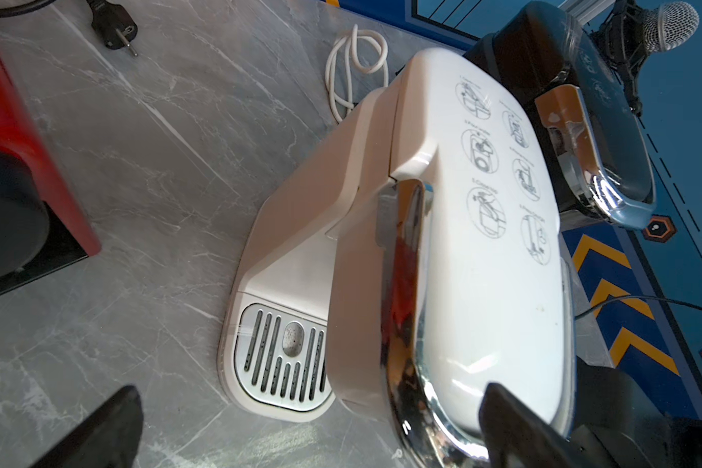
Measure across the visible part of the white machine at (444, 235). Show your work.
Actual size: about 17.8 cm
Opposite edges: (376, 418), (501, 86)
Size in pixels = sqrt((501 - 376)^2 + (418 - 86)^2) = 355 px
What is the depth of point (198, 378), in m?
0.29
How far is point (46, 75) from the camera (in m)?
0.32
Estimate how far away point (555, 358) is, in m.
0.14
